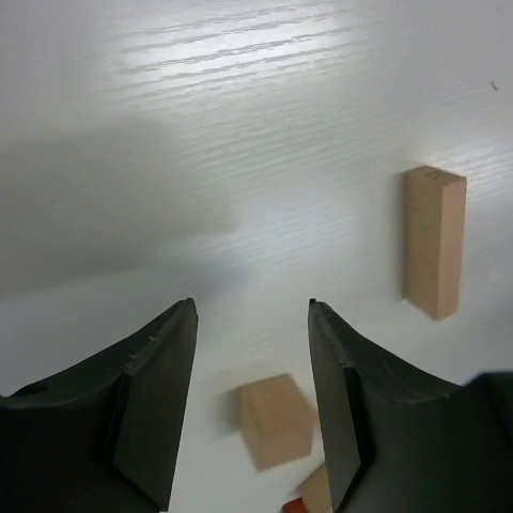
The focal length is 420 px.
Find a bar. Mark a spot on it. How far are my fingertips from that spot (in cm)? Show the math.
Where the fingertips would meet: at (250, 309), depth ≈ 14.9 cm
Bar: at (433, 242), depth ≈ 19.5 cm
Forward = object depth - fingertip depth = 19.5 - 14.9 = 4.6 cm
Right of the fingertips ≈ 8.3 cm
Down from the fingertips ≈ -2.5 cm
Distance = sqrt(forward^2 + right^2 + down^2) = sqrt(4.6^2 + 8.3^2 + (-2.5)^2) = 9.8 cm
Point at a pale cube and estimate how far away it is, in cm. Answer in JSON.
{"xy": [276, 420], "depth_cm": 19.4}
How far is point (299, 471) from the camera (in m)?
0.261
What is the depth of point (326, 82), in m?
0.161
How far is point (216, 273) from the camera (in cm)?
17.6
